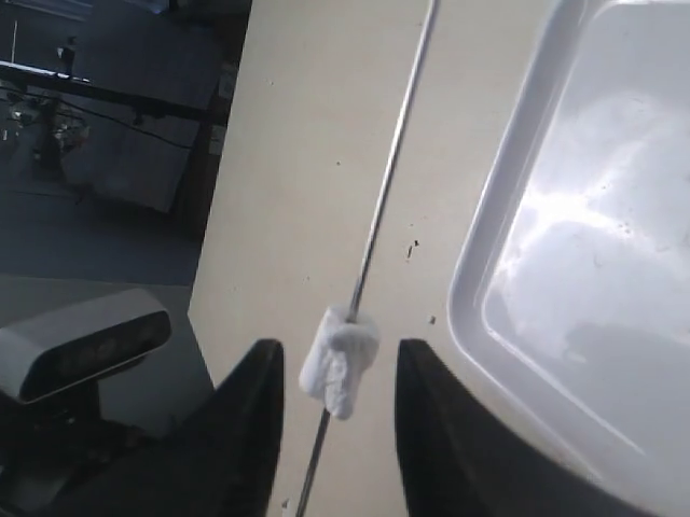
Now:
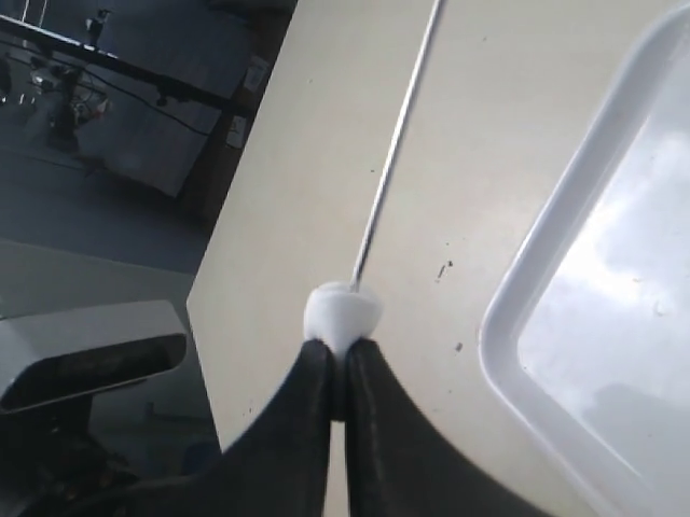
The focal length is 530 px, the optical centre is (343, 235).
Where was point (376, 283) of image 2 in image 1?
[355, 271]
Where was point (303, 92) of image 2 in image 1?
[268, 94]
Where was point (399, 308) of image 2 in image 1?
[377, 292]
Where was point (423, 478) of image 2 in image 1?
on the gripper
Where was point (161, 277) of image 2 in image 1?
[163, 293]
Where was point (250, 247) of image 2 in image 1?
[239, 252]
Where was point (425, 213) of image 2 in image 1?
[389, 198]
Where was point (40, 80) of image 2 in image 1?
[19, 114]
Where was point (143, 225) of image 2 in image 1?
[140, 244]
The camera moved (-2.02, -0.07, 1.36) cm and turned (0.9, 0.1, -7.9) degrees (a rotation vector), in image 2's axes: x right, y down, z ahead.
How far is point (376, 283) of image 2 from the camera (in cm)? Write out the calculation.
Same point in image 1: (355, 271)
Lens distortion: small
Corrected for the turn = (355, 271) rotated by (-0.9, -0.1, 7.9) degrees = (348, 281)
Parallax in x = 348 - 376 = -28 px
Pixels from centre = 348 - 343 = 5 px
Depth = (focal length * move right - pixels from centre * move ahead) / parallax = (530 * (-2.02) - 5 * 1.36) / (-28) = (-1070.6 - 6.8) / (-28) = -1077.4 / (-28) = 38.5 cm
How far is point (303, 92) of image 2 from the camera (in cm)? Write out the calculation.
Same point in image 1: (268, 94)
Lens distortion: small
Corrected for the turn = (268, 94) rotated by (-0.9, -0.1, 7.9) degrees = (287, 94)
Parallax in x = 287 - 303 = -16 px
Pixels from centre = 287 - 343 = -56 px
Depth = (focal length * move right - pixels from centre * move ahead) / parallax = (530 * (-2.02) - (-56) * 1.36) / (-16) = (-1070.6 - (-76.16)) / (-16) = -994.44 / (-16) = 62.2 cm
